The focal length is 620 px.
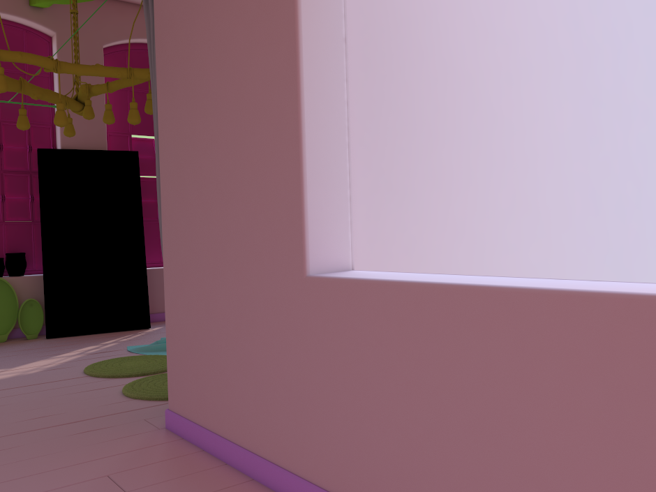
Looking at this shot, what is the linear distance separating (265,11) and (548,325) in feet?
5.75

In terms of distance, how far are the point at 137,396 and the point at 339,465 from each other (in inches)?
93.6

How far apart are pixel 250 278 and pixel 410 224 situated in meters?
0.77

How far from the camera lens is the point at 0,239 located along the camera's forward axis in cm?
728

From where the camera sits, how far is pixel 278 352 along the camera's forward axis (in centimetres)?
259

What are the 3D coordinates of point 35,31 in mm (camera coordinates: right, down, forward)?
(-3514, -2572, 7490)

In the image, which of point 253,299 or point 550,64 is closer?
point 253,299

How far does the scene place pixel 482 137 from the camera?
10.4ft

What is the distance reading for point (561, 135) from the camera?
3608 millimetres

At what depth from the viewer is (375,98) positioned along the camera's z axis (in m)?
2.73

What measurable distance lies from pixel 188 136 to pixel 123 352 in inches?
136

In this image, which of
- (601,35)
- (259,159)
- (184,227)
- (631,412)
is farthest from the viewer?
(601,35)

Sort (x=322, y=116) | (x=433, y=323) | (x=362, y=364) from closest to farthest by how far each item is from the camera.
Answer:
(x=433, y=323) → (x=362, y=364) → (x=322, y=116)

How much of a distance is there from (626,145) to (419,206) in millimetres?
1995

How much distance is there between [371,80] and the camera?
8.92 ft

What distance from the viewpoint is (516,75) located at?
3.35 meters

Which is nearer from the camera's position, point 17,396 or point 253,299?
point 253,299

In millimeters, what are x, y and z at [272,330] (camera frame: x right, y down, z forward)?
(-234, 357, 2619)

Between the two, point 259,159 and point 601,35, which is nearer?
point 259,159

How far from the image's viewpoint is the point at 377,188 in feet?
8.99

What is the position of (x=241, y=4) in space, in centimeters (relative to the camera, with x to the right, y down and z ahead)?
(-38, -106, 273)

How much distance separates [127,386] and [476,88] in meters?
3.17

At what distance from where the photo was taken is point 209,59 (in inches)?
118
